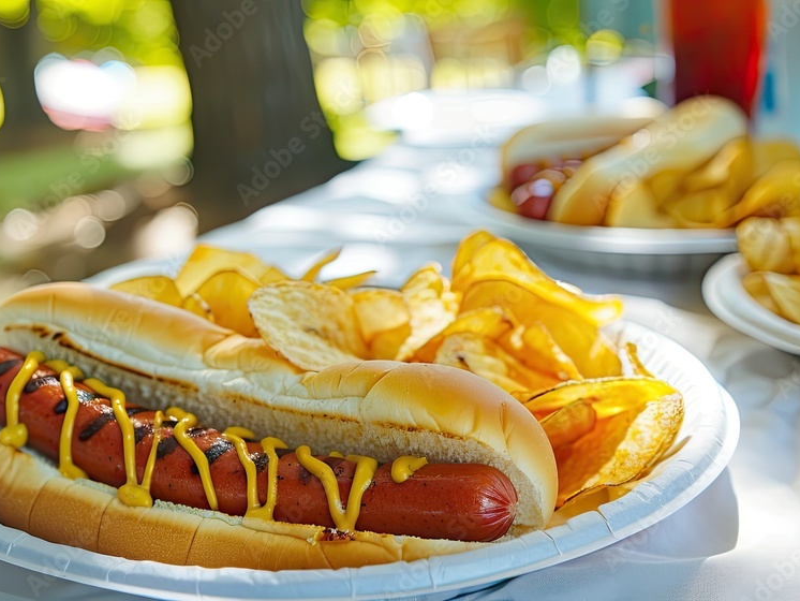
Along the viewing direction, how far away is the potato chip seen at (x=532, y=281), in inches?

13.6in.

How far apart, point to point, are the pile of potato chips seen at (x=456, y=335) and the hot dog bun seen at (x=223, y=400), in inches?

2.4in.

